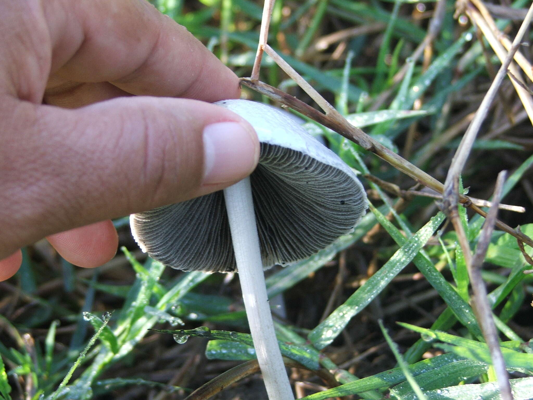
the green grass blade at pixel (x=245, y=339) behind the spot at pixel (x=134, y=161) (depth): 2.5cm
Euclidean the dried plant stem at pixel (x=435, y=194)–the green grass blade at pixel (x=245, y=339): 5.7cm
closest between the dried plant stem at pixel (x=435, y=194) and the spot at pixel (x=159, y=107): The spot at pixel (x=159, y=107)
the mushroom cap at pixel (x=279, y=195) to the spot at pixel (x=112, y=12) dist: 5.8cm
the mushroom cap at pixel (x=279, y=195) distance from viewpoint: 18.1cm
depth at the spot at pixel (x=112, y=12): 17.0cm
